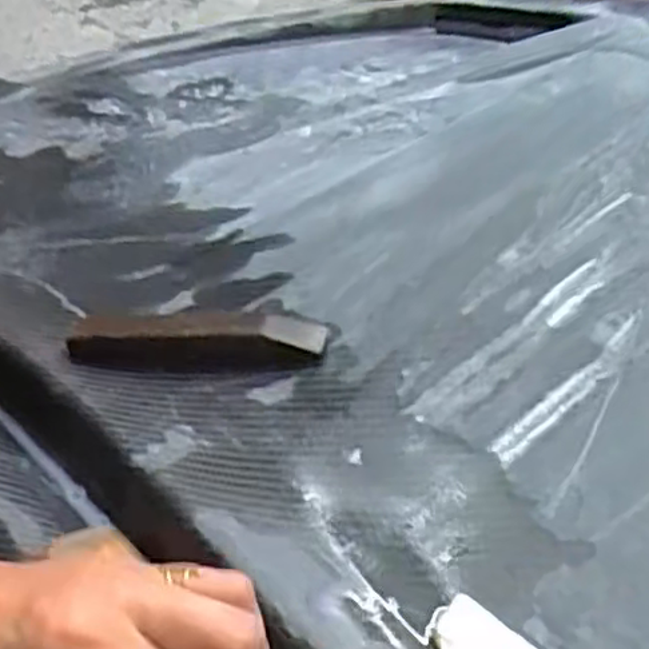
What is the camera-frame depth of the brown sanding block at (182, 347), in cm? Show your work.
Edges: (65, 342), (330, 342)
True span across the line of sight ≈ 13.8 cm
Span in the image = 330 − 65 = 265 px
Focal length ≈ 840 px
Distance from the camera = focal length × true span ÷ span in the image = 840 × 13.8 ÷ 265 = 43.7 cm
